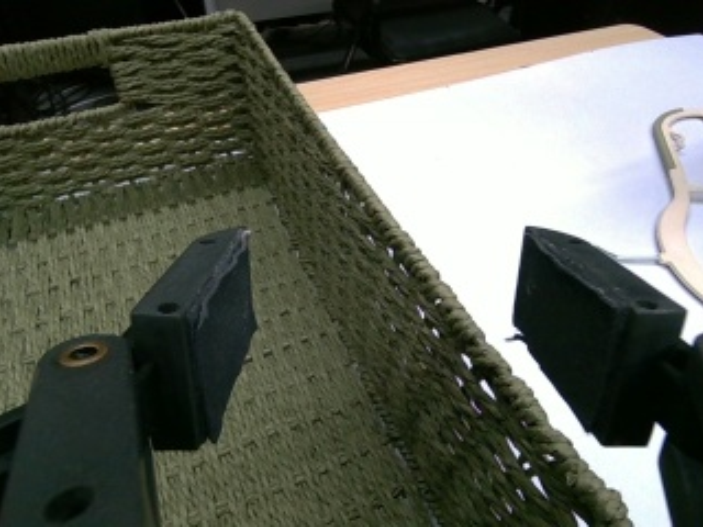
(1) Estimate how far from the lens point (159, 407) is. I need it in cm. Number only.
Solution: 7.7
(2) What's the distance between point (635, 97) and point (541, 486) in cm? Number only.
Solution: 49.8
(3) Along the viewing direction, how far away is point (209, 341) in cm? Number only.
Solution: 8.0
